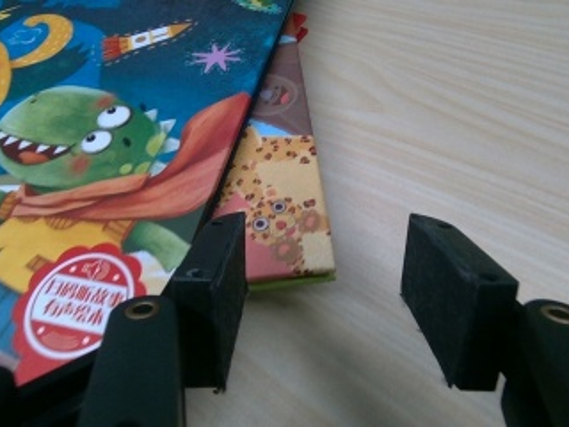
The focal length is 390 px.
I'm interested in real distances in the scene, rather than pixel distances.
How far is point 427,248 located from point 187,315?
0.052m

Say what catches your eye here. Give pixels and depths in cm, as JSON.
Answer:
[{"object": "orange book", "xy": [285, 221], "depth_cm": 12.7}, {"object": "blue cover", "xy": [88, 161], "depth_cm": 13.7}]

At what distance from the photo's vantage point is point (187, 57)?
16.5 cm

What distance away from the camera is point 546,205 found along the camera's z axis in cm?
15.3

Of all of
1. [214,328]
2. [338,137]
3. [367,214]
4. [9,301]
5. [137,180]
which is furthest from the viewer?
[338,137]

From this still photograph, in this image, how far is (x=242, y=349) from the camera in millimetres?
133

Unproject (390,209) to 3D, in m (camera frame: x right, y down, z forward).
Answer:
(0.044, -0.002, 0.159)

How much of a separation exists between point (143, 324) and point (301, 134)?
10.4 centimetres

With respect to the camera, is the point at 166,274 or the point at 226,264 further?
the point at 166,274

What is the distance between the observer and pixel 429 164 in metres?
0.170

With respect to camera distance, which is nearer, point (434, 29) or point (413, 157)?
point (413, 157)

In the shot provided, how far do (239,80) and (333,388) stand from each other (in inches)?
4.66

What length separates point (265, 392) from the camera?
125mm

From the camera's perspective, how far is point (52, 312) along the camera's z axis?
108mm

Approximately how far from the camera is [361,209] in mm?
161

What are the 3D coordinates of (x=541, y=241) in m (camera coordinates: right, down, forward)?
(0.098, 0.010, 0.145)

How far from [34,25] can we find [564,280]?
0.256 metres

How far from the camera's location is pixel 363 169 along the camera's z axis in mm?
172
